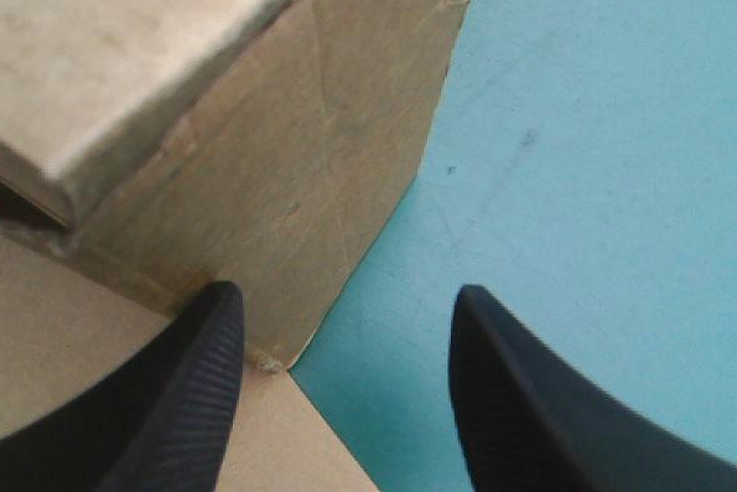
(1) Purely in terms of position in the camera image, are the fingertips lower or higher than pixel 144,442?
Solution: higher
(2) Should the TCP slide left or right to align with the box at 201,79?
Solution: left
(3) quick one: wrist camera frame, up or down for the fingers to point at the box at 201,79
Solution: up
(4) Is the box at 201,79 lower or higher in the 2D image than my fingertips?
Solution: higher
